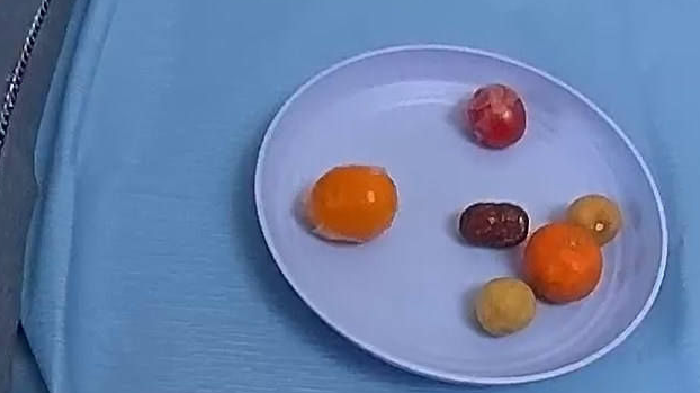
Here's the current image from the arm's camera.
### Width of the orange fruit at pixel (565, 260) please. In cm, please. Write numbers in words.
Four centimetres.

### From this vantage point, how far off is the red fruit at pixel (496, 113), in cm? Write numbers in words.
Forty-one centimetres.

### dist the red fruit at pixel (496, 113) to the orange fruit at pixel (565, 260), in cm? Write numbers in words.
Nine centimetres.

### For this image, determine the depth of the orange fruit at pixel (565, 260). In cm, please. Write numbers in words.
Thirty-six centimetres.

